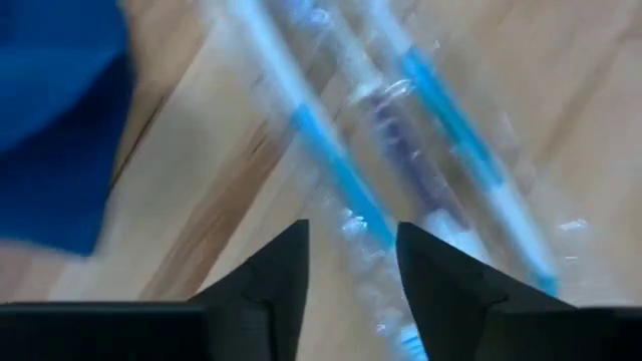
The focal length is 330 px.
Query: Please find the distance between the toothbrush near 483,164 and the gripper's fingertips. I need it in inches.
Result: about 2.4 in
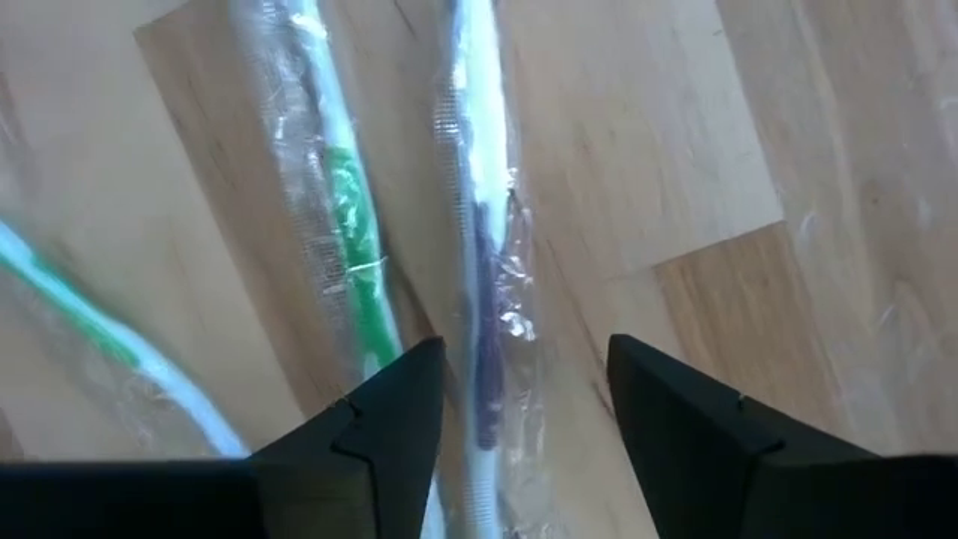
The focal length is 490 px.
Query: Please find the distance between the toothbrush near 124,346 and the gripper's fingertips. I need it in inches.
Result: about 4.3 in
